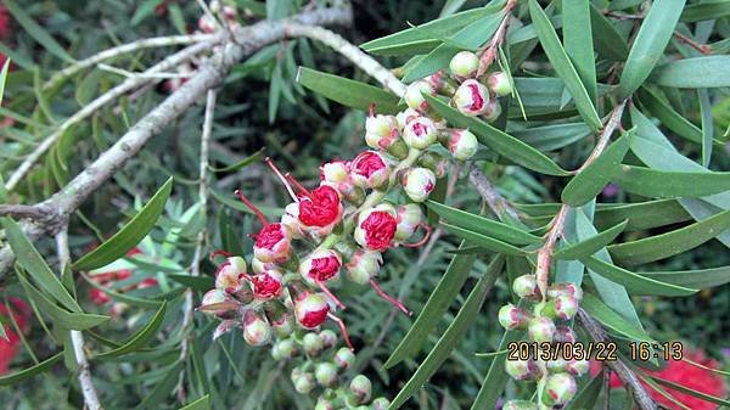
- Is the pink flower bud at pixel <320, 209> more than 0.03 m wide, edge to edge? Yes or no?
= No.
- I'd like to know the width of the thin twig at pixel <200, 236>. Use m. Leave out the unit.
= 0.004
- How much does the thin twig at pixel <200, 236> measure along its longest side, in m? Leave out the unit.
= 0.146
- Before I do anything, I need to know how wide the bottlebrush flower at pixel <269, 237> is. Use m. Leave out the unit.
= 0.013
